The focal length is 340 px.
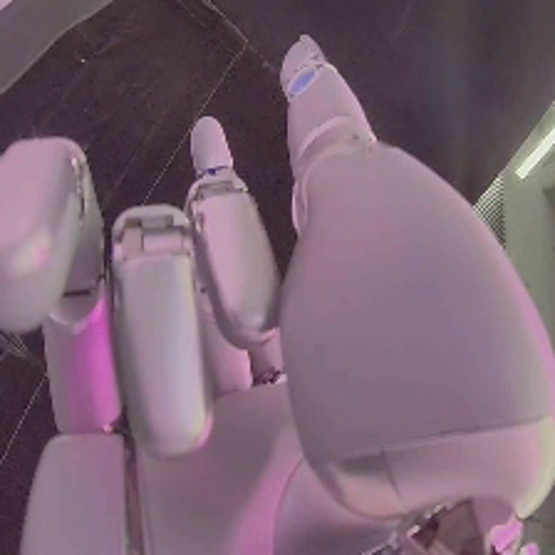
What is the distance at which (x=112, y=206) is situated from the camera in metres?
0.69

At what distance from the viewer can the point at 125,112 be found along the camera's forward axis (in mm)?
704

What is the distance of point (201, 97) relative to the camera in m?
0.81

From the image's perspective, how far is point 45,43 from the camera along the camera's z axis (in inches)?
8.35

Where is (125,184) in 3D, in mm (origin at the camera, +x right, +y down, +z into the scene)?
(-349, -155, 707)

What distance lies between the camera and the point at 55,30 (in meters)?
0.21

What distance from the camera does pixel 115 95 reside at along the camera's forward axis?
0.68 metres

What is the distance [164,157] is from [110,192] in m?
0.15

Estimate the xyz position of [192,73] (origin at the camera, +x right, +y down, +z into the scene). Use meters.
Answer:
(-0.236, -0.423, 0.799)

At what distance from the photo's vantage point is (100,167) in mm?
675

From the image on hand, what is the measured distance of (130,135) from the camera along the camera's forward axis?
28.05 inches

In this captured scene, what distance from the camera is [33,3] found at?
0.17m

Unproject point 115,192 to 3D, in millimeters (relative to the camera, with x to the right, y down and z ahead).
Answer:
(-365, -138, 693)
